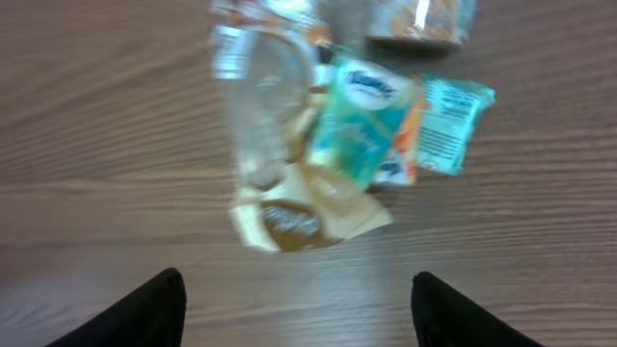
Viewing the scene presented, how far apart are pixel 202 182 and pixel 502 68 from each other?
10.87 inches

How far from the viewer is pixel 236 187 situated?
304mm

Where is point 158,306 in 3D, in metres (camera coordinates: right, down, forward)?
(-0.035, 0.032, 0.073)

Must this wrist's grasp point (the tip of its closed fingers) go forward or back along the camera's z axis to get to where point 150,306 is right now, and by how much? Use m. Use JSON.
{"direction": "back", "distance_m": 0.024}

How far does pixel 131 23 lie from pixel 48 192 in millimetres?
216

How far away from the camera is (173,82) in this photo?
28.2 cm

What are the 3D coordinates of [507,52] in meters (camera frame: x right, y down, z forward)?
(0.151, -0.089, 0.232)

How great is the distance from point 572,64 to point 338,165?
190 millimetres

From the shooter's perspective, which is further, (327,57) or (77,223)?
(77,223)

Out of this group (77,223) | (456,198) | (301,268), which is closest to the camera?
(456,198)

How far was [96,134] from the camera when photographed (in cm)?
31.2

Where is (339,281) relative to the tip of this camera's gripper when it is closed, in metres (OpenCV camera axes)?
(0.035, 0.077, 0.222)

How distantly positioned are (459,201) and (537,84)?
0.108 metres

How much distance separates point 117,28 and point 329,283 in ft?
1.023

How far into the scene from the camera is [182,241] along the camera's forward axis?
33.5cm

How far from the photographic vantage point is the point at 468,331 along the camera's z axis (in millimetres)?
66

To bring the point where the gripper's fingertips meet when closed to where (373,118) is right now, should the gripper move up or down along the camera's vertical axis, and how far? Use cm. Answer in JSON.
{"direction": "up", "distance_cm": 6.7}

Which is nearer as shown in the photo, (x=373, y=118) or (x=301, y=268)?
(x=373, y=118)

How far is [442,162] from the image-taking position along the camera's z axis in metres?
0.234

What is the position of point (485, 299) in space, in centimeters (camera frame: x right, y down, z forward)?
(17.1, 12.1, 29.6)

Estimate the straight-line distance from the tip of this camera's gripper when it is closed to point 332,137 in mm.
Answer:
121

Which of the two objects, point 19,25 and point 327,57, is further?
point 19,25

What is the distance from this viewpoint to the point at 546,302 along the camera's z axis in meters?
0.286

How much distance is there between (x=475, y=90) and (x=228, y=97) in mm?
197

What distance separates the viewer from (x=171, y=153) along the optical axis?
30.4 cm

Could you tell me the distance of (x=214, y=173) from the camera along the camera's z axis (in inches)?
11.94

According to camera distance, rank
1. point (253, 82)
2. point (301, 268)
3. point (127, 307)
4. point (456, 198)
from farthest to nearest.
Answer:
point (301, 268) → point (456, 198) → point (253, 82) → point (127, 307)
